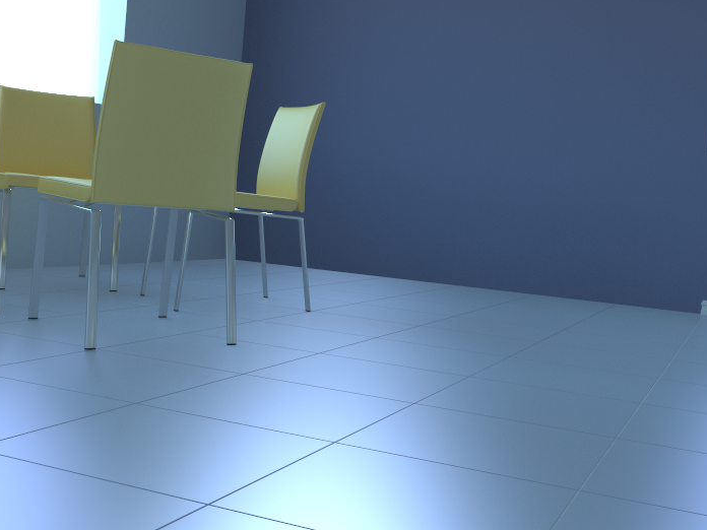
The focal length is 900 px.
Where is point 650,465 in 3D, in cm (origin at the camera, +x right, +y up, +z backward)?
(48, -32, -144)

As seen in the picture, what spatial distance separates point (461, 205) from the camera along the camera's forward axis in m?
4.45

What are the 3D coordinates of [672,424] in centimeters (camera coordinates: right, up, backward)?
(62, -31, -175)

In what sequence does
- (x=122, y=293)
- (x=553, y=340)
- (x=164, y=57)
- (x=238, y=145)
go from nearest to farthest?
(x=164, y=57) → (x=238, y=145) → (x=553, y=340) → (x=122, y=293)

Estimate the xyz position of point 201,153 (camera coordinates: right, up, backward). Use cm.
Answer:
(-37, 27, -219)

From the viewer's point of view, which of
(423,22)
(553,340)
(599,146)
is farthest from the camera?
(423,22)

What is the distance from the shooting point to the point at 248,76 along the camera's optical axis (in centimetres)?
221

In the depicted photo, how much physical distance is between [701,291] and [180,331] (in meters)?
2.56

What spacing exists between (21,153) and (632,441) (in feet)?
8.35

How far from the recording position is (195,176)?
7.20ft

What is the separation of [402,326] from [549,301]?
140cm

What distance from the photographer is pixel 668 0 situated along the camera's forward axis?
13.1ft

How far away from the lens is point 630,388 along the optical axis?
2.09 metres

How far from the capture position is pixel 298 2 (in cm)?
479

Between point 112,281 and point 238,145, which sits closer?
point 238,145

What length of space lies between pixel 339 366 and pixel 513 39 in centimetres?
270

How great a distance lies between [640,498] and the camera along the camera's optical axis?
1.27m

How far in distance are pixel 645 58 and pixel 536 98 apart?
1.75 feet

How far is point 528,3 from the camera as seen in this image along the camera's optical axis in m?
4.27

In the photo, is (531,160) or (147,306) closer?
(147,306)

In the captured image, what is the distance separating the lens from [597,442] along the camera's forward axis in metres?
1.57

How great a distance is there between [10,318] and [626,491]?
5.69ft

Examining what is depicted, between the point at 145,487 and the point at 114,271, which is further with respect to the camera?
the point at 114,271
